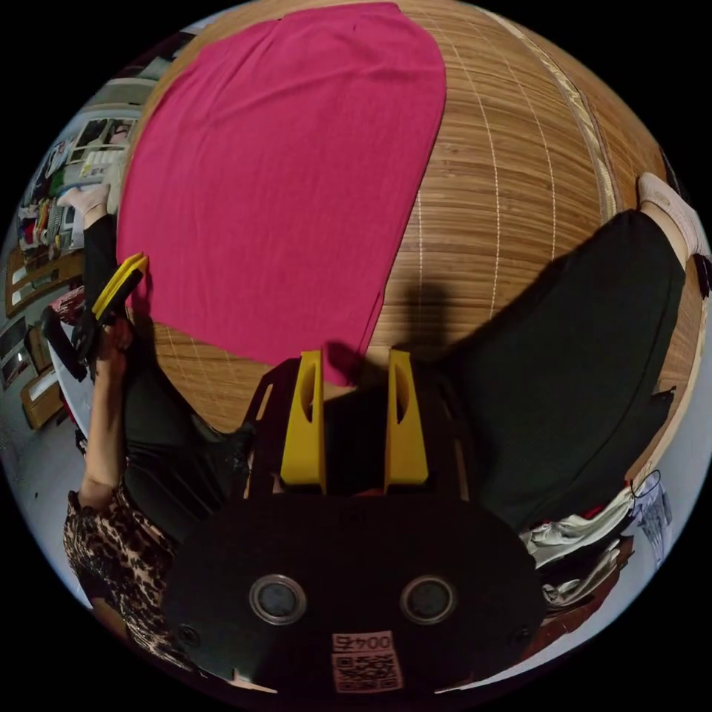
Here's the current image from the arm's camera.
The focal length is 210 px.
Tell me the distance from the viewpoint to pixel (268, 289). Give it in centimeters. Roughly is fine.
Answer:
~24 cm.
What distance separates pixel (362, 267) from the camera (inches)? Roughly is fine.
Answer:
~8 in.
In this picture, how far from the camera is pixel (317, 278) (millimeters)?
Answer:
~222 mm.
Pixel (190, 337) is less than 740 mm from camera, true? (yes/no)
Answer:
Yes.
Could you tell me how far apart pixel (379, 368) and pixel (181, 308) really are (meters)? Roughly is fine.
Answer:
~0.35 m.
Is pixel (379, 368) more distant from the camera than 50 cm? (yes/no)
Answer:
No.
